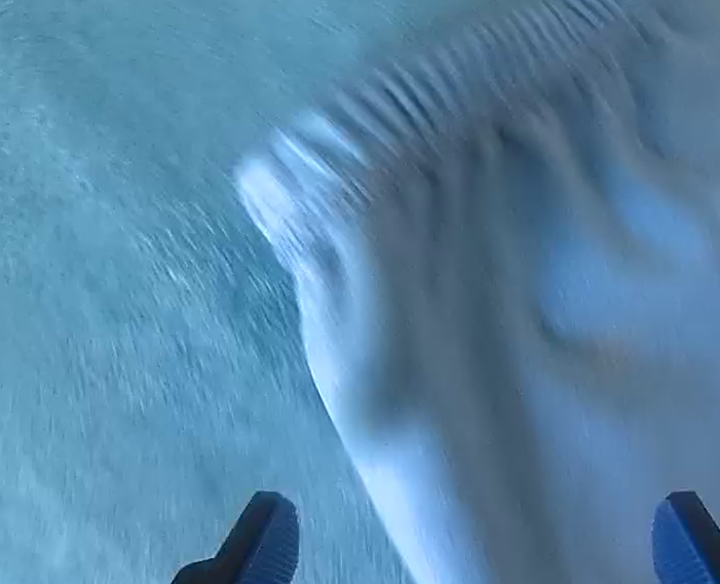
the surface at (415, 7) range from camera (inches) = 6.6
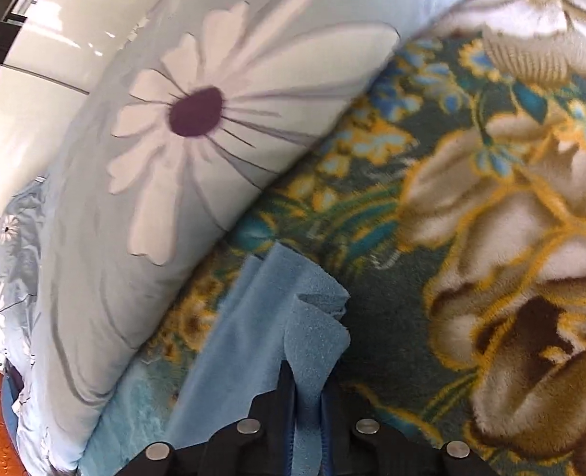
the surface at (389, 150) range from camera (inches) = 4.9
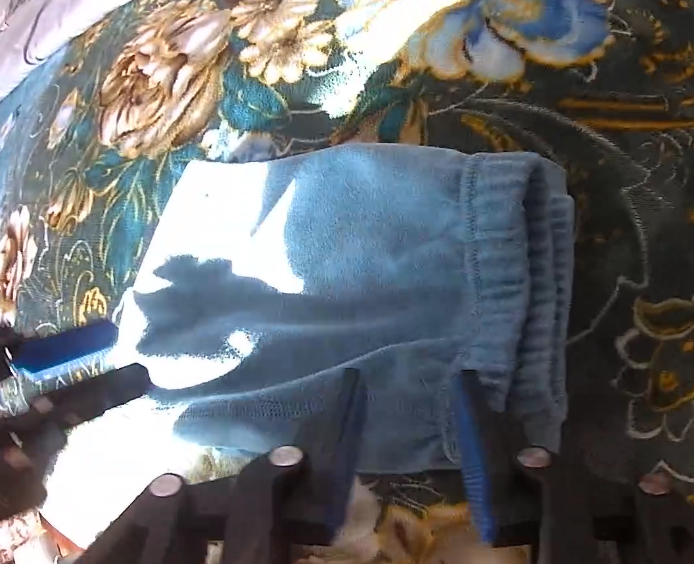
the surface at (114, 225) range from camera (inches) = 11.6
